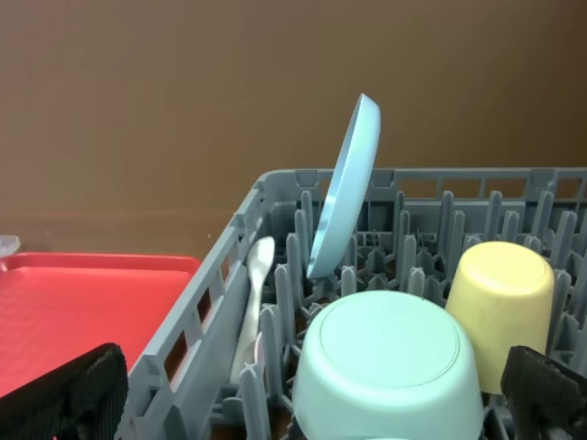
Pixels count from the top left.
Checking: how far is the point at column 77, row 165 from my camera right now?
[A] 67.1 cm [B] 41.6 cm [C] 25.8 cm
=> [A]
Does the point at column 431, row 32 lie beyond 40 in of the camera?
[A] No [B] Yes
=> [A]
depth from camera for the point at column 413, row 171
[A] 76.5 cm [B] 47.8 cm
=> [B]
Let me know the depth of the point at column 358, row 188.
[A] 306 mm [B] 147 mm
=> [A]
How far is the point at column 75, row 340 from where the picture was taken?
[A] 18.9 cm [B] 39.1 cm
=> [B]
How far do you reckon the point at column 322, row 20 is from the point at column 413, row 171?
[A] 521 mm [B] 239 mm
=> [B]
